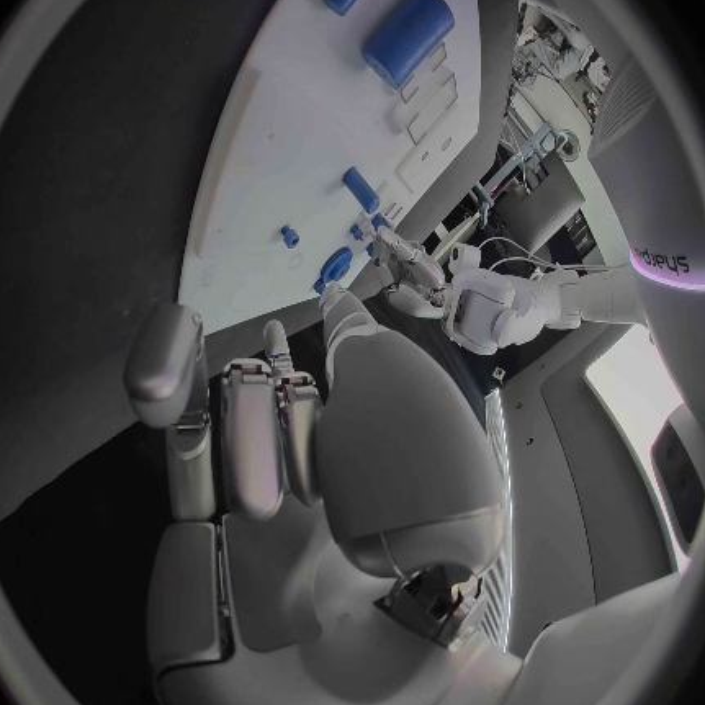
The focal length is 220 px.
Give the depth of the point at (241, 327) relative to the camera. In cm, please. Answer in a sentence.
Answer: In camera coordinates, the point at (241, 327) has a depth of 28.8 centimetres.
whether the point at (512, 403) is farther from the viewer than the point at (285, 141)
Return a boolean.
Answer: True
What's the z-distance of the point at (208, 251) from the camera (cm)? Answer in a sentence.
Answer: The point at (208, 251) is at a depth of 12.6 centimetres.
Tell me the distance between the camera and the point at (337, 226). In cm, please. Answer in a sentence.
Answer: From the look of it, the point at (337, 226) is 26.1 centimetres from the camera.
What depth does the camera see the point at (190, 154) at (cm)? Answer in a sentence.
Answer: The z-distance from the camera to the point at (190, 154) is 8.5 centimetres.
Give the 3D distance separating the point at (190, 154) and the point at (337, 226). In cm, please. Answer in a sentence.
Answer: A string stretched from the point at (190, 154) to the point at (337, 226) would measure 19.4 centimetres.
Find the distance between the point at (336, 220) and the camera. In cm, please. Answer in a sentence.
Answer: The point at (336, 220) lies at roughly 24.1 centimetres from the camera.
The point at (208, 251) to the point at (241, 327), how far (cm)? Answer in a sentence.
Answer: The actual distance between the point at (208, 251) and the point at (241, 327) is close to 17.5 centimetres.
